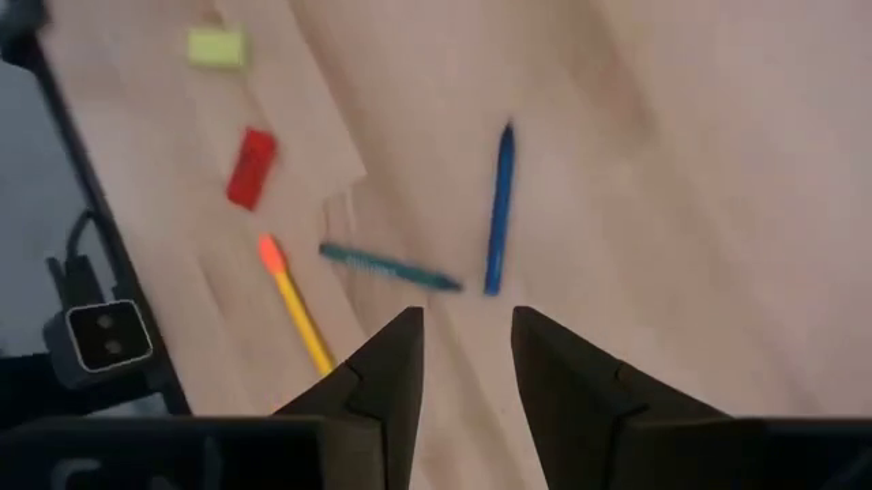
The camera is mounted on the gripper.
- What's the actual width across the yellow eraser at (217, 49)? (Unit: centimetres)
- Width-wise, the yellow eraser at (217, 49) comes in at 2.5 centimetres.
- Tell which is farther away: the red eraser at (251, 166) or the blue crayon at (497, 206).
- In terms of distance to the camera, between the red eraser at (251, 166) and the blue crayon at (497, 206) the larger belongs to the red eraser.
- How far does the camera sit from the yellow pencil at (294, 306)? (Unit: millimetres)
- The camera sees the yellow pencil at (294, 306) at a depth of 267 millimetres.
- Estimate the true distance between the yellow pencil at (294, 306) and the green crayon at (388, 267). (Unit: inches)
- Taking depth into account, the yellow pencil at (294, 306) and the green crayon at (388, 267) are 2.6 inches apart.
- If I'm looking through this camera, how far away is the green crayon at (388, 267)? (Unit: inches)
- Measured from the camera, the green crayon at (388, 267) is 9.8 inches away.
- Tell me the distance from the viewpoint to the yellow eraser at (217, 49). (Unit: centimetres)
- From the viewpoint of this photo, the yellow eraser at (217, 49) is 28.1 centimetres away.
